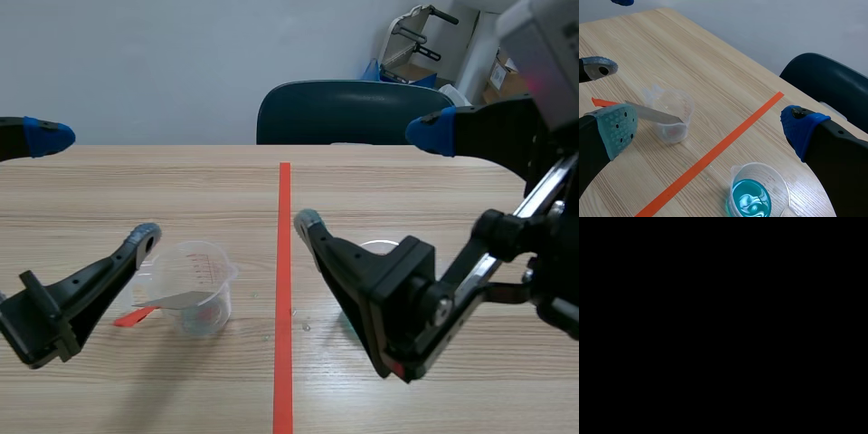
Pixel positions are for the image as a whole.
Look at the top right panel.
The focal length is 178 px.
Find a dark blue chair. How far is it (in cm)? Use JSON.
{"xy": [832, 83], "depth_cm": 57.9}
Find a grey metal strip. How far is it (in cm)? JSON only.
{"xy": [653, 114], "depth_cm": 32.1}
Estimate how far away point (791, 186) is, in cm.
36.4
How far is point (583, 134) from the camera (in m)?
0.08
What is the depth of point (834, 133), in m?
0.07
